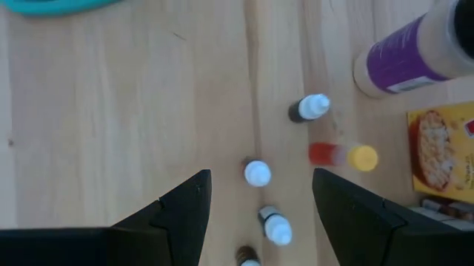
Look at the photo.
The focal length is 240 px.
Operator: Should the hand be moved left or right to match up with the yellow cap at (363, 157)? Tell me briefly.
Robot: Looks like right.
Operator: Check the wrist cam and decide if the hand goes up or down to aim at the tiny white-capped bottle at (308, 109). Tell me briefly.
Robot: Up in the wrist-cam view.
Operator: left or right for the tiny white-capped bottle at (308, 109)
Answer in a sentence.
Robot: I'd say right.
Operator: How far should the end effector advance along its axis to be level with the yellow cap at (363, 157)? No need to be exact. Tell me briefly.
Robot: 0.03m.
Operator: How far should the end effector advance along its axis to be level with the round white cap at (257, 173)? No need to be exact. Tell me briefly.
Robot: 0.05m along the approach axis.
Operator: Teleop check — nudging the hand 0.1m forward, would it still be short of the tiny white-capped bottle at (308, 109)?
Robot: nope
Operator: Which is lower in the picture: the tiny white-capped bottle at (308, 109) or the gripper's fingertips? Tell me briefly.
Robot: In the picture, the gripper's fingertips appear lower than the tiny white-capped bottle at (308, 109).
